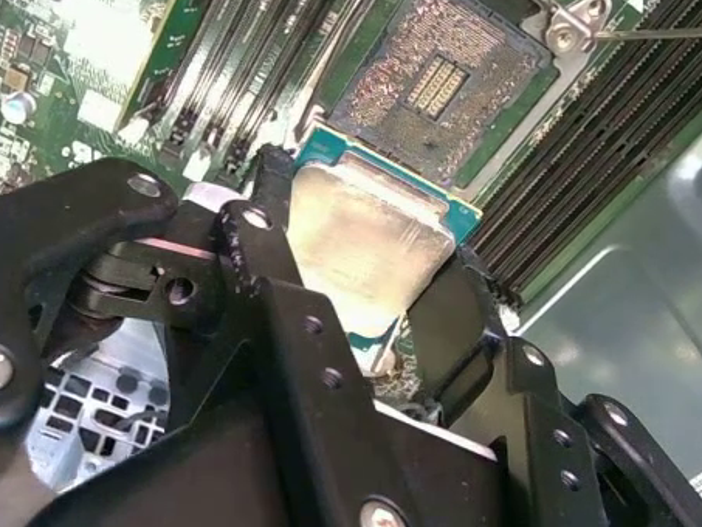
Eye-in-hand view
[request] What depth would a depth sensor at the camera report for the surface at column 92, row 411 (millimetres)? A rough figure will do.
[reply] 284
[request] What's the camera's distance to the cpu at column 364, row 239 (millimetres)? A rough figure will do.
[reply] 143
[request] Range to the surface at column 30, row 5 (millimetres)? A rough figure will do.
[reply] 190
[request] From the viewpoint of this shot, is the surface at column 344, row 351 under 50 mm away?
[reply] no
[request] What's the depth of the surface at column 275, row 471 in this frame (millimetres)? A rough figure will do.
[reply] 69
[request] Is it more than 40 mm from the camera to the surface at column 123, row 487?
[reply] yes
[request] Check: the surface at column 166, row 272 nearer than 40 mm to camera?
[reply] no
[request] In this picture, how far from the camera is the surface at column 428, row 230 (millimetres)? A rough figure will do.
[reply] 143
